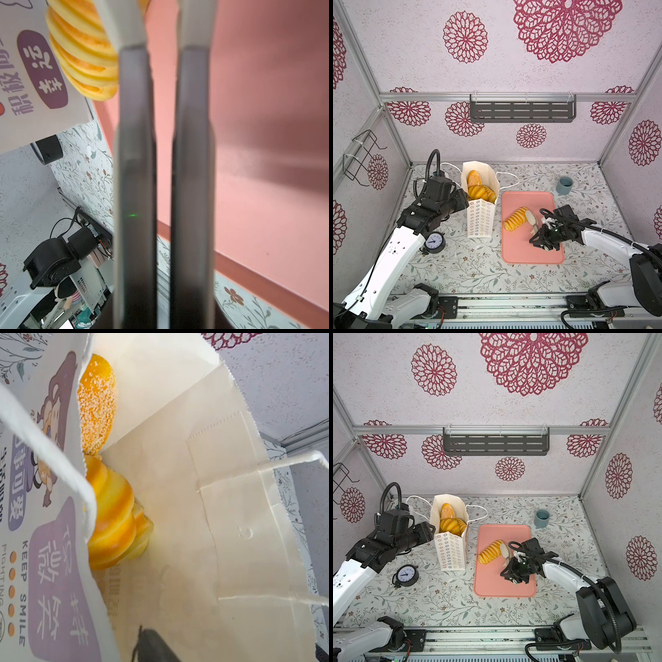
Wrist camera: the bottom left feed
Question: Along the viewing direction, how far away is pixel 19,653?
Answer: About 152 millimeters.

Question: What's the z-distance of the bag at 165,392 from the camera?
Answer: About 230 millimeters.

Question: camera to pixel 198,544 longer than camera to the sesame bun at 95,401?
Answer: Yes.

Question: What's the 3D distance the sesame bun at 95,401 to the bag at 165,392?
Answer: About 59 millimeters.

Question: Of pixel 187,506 and pixel 281,634, which is a longer way from the camera?
Answer: Pixel 187,506.

Question: camera to pixel 218,457 distance pls
Answer: About 223 millimeters.

Question: For pixel 285,650 and pixel 231,426, which is farther from the camera?
Answer: Pixel 231,426.

Question: Distance, pixel 187,506 to pixel 198,544?
Answer: About 29 millimeters.

